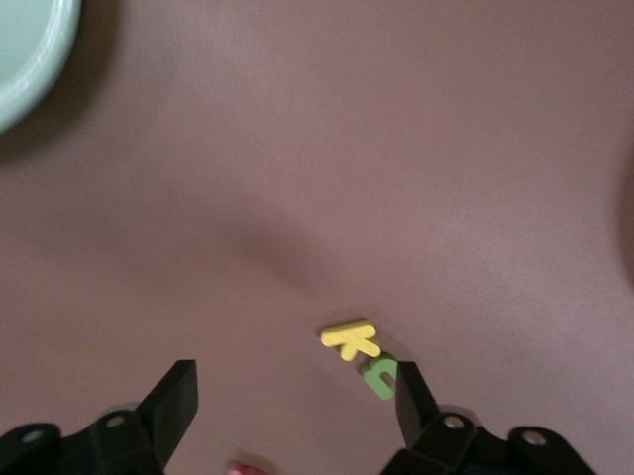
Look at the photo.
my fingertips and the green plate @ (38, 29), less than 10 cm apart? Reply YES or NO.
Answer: NO
